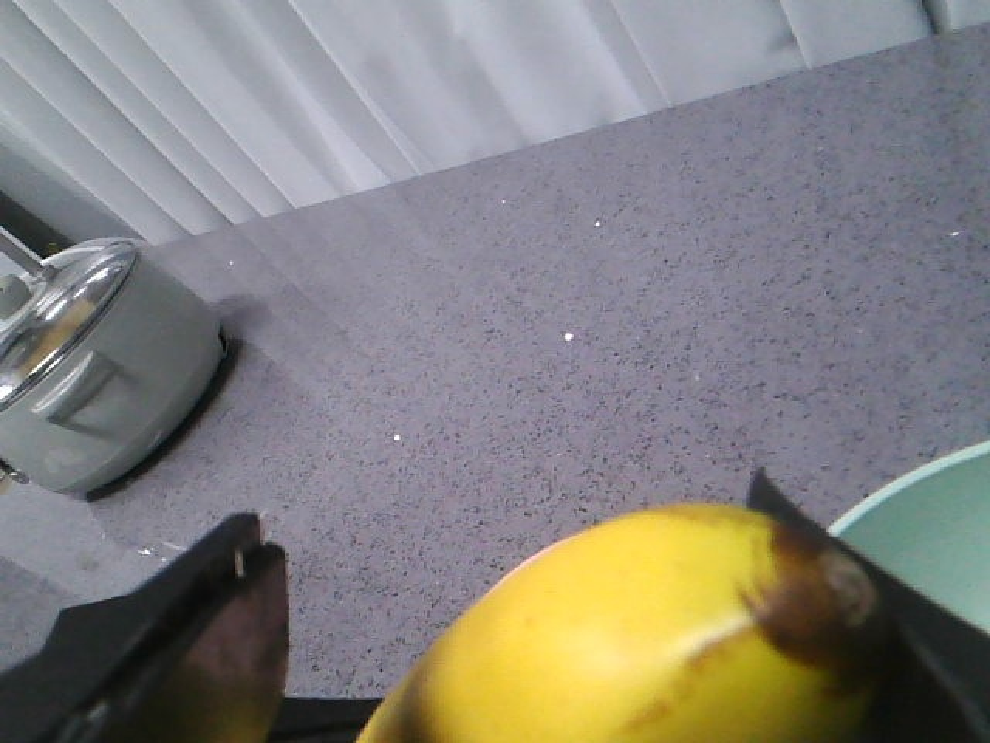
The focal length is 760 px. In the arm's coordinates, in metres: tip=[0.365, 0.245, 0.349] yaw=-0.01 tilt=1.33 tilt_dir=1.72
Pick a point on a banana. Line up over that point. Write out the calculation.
Banana: pixel (699, 623)
Going straight down, the gripper lands: below the image
Gap right in the image ≈ 0.030 m
Gap up in the image ≈ -0.029 m (measured parallel to the ground, though from here the point appears above the landing spot)
Image right, in the arm's axes = (cos(yaw), sin(yaw)) = (cos(-0.01), sin(-0.01)) = (1.000, -0.010)
Image up, in the arm's axes = (-sin(yaw), cos(yaw)) = (0.010, 1.000)
Move = gap right × image right + gap up × image up = 0.030 × (1.000, -0.010) + (-0.029) × (0.010, 1.000) = (0.030, -0.029) m
Goal = tip + move = (0.365, 0.245) + (0.030, -0.029) = (0.395, 0.216) m
Distance to move = √(0.030² + (-0.029)²) = 0.042 m
Lined up to begin with (within 0.02 m)? 0.042 ≥ 0.02, so no
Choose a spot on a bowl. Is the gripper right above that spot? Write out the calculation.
Bowl: pixel (922, 527)
Going straight down, the gripper lands: below the image
Gap right in the image ≈ 0.057 m
Gap up in the image ≈ 0.082 m
Image right, in the arm's axes = (cos(yaw), sin(yaw)) = (cos(-0.01), sin(-0.01)) = (1.000, -0.010)
Image up, in the arm's axes = (-sin(yaw), cos(yaw)) = (0.010, 1.000)
Move = gap right × image right + gap up × image up = 0.057 × (1.000, -0.010) + 0.082 × (0.010, 1.000) = (0.058, 0.081) m
Goal = tip + move = (0.365, 0.245) + (0.058, 0.081) = (0.423, 0.326) m
Distance to move = √(0.058² + 0.081²) = 0.100 m
Lined up (within 0.02 m)? 0.100 ≥ 0.02, so no
